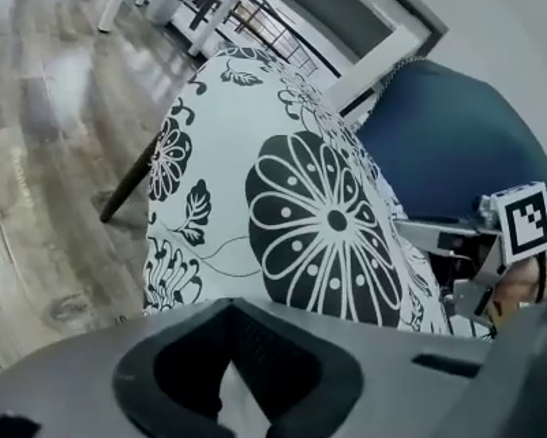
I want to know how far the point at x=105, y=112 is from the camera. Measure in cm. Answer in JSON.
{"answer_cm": 46.5}
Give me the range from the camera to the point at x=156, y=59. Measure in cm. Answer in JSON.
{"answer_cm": 80.9}
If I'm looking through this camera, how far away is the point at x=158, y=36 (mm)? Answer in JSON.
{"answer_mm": 972}
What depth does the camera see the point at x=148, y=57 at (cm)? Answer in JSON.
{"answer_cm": 76.3}
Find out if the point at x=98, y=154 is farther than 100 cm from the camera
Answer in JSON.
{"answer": false}
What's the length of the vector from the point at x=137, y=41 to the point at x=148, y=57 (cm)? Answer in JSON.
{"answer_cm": 19.0}
